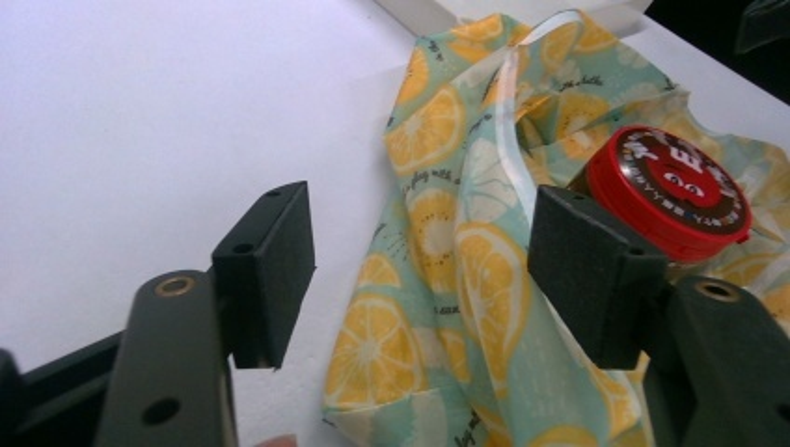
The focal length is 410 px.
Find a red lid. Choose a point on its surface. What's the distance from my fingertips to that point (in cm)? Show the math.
Where the fingertips would meet: pixel (413, 206), depth: about 10.8 cm
Red lid: pixel (669, 190), depth: about 15.9 cm
Forward = object depth - fingertip depth = 15.9 - 10.8 = 5.1 cm
Right of the fingertips: about 10.4 cm
Down from the fingertips: about -0.8 cm
Straight-line distance = sqrt(forward^2 + right^2 + down^2) = sqrt(5.1^2 + 10.4^2 + (-0.8)^2) = 11.6 cm
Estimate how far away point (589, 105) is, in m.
0.245
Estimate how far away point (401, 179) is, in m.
0.207
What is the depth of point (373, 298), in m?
0.164
